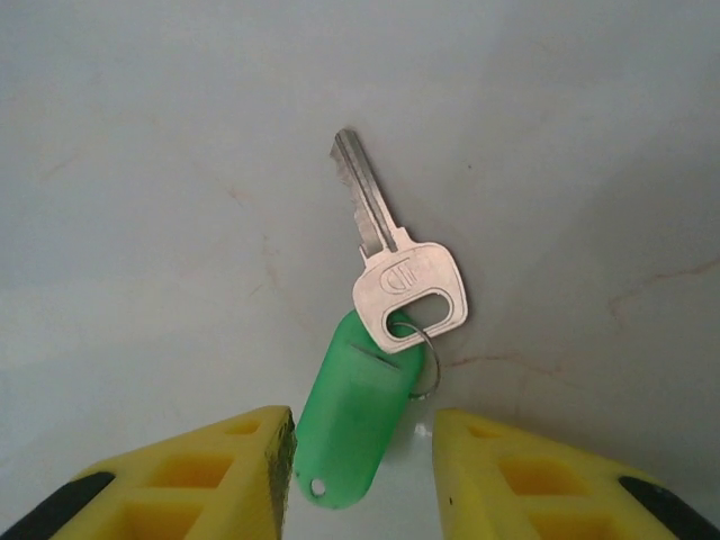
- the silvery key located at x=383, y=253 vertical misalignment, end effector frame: Up 3.1cm.
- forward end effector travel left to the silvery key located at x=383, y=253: 2.1cm.
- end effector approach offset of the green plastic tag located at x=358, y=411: 0.6cm.
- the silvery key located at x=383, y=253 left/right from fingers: Right 0.4cm.
